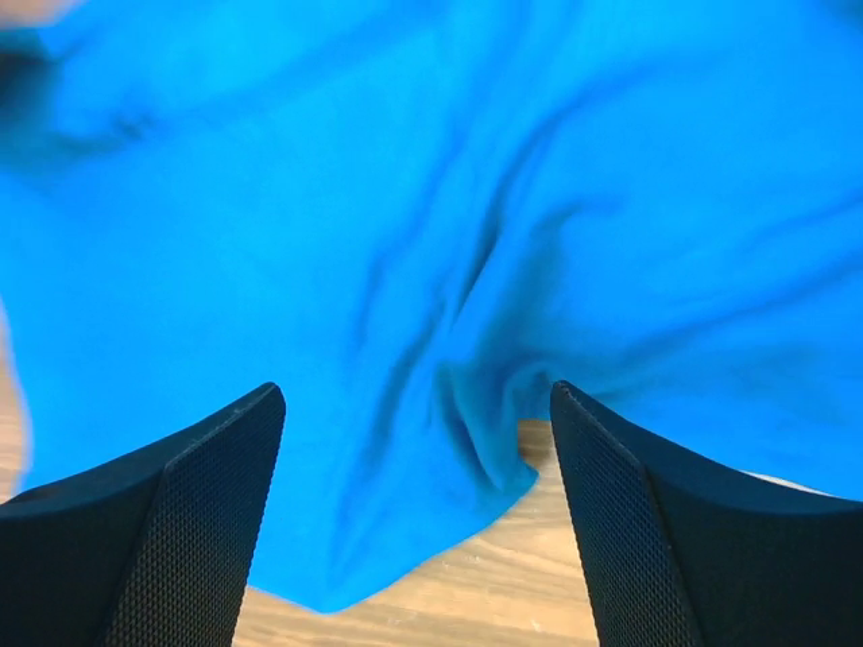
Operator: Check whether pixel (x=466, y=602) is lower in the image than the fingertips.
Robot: yes
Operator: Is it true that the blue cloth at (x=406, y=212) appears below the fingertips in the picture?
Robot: no
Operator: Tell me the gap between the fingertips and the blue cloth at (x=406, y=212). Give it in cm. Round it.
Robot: 9
